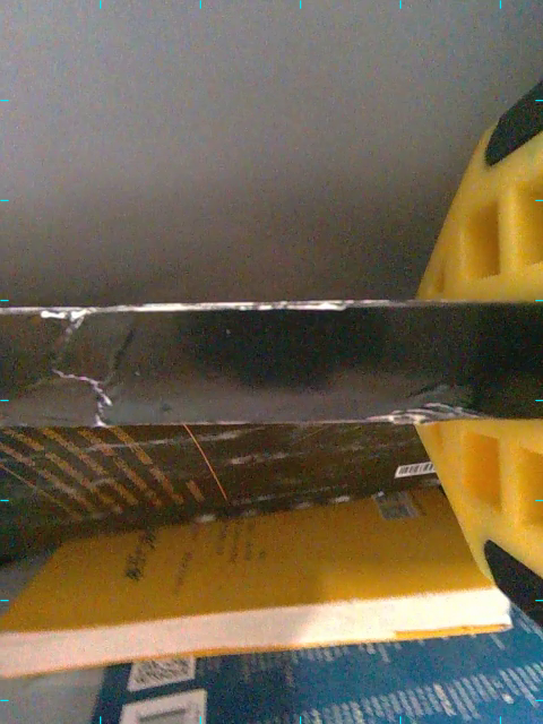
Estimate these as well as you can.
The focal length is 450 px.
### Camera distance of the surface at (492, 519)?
Around 62 mm.

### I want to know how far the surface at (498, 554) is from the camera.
Depth: 60 mm.

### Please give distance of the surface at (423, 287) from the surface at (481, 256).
Looks like 14 mm.

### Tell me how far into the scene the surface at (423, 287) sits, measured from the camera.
84 mm, roughly.

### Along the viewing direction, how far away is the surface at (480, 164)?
About 65 mm from the camera.

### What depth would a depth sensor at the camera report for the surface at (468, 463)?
Somewhere near 71 mm.

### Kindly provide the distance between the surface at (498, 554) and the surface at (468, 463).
Straight line: 14 mm.

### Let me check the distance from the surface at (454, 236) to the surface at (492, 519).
They're about 44 mm apart.

